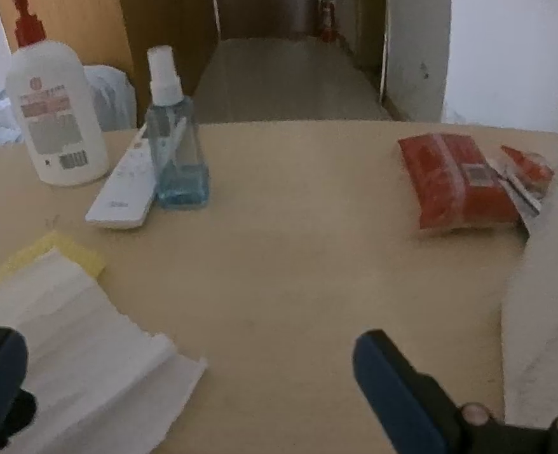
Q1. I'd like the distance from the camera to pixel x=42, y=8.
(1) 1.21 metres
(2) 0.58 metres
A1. (1)

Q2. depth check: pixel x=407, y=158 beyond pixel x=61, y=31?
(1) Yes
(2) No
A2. (2)

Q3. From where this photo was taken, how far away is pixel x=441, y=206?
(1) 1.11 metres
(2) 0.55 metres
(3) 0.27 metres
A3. (3)

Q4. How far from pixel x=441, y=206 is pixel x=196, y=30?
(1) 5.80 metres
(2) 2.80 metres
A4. (2)

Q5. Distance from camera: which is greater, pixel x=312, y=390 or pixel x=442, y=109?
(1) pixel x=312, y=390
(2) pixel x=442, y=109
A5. (2)

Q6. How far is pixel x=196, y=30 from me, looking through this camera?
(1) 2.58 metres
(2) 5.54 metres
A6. (1)

